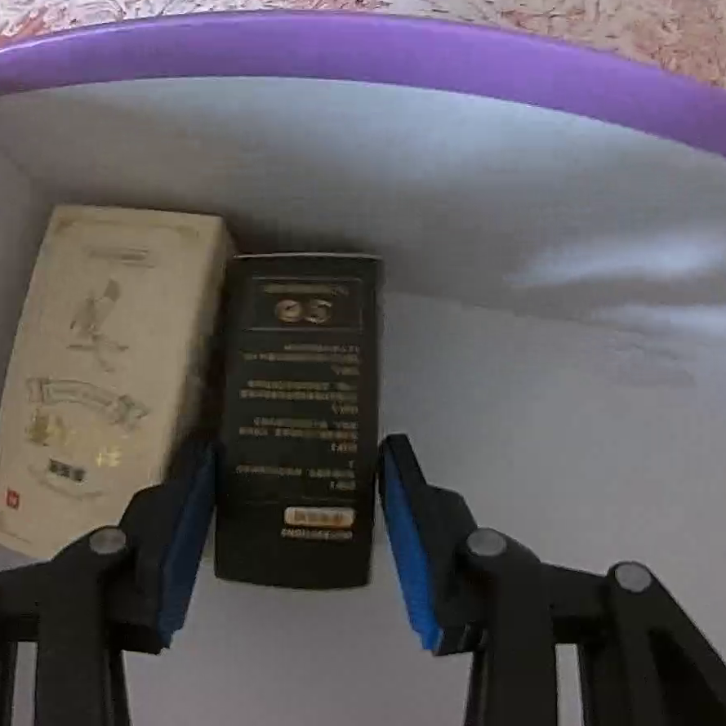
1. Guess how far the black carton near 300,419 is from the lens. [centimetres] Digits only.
11.3
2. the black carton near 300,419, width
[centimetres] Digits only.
3.7
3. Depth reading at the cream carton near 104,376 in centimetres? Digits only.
11.4
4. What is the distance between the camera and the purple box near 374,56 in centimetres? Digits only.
6.5
